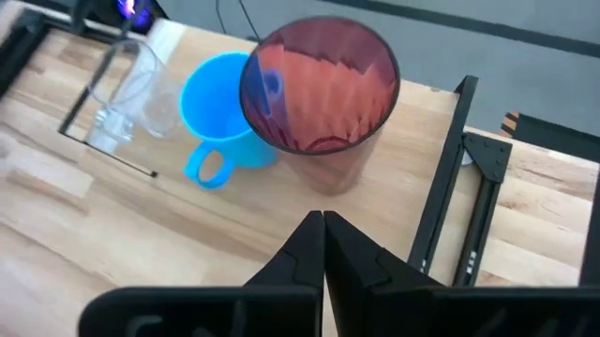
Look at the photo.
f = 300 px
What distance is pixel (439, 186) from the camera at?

27 cm

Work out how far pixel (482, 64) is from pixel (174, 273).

157 cm

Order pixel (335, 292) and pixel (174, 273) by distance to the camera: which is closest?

pixel (335, 292)

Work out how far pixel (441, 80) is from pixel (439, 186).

136 cm

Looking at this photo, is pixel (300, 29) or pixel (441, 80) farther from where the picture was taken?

pixel (441, 80)

